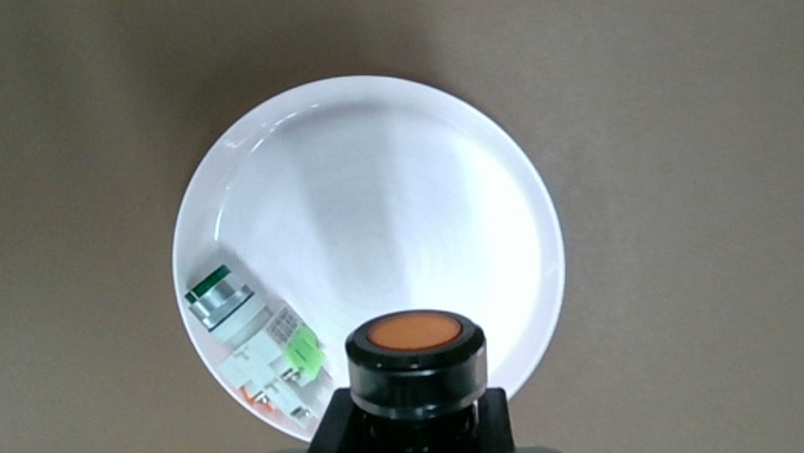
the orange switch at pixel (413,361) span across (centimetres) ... 3.2
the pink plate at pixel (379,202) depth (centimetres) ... 29.1
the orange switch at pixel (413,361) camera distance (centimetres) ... 13.4
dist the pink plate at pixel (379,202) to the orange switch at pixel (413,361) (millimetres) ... 163
